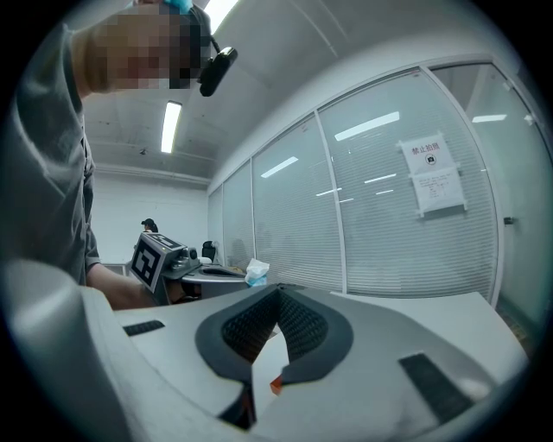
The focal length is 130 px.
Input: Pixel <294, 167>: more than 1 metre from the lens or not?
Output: yes
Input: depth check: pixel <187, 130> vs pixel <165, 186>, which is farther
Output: pixel <165, 186>
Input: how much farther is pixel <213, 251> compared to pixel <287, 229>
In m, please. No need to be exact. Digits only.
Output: 1.4
